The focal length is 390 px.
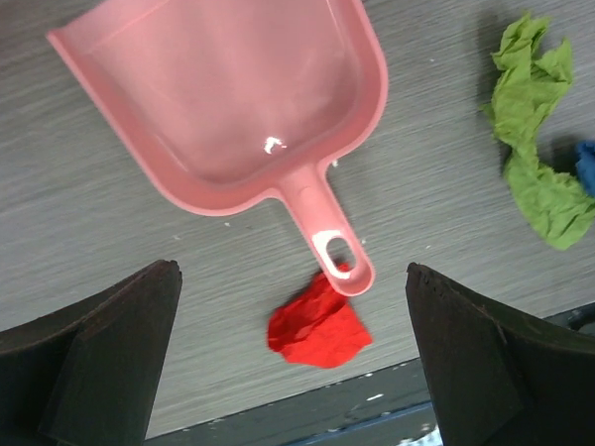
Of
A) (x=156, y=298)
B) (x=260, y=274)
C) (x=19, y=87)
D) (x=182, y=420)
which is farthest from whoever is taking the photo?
(x=182, y=420)

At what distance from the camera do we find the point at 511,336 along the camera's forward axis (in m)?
0.081

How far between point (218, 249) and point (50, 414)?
0.192 m

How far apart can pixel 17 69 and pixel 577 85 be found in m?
0.326

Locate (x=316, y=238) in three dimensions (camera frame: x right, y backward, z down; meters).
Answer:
(0.011, -0.229, 0.009)

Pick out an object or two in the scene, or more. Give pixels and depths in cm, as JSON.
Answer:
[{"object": "red scrap", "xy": [317, 330], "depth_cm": 27.4}, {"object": "pink dustpan", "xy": [231, 95], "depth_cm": 22.0}]

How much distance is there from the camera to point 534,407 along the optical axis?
70 mm

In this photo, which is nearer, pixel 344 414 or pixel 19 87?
pixel 19 87

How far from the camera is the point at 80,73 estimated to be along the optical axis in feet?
0.652

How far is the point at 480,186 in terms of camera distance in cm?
26.4

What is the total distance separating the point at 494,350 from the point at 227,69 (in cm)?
19.1

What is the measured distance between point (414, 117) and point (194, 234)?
15.8 cm

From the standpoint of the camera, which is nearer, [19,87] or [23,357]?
[23,357]

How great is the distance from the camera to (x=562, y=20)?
0.223 metres

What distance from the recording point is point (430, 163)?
0.253 m

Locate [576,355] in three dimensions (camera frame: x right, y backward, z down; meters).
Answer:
(0.045, -0.062, 0.021)

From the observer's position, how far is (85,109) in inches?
8.54

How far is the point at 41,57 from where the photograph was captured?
8.02 inches
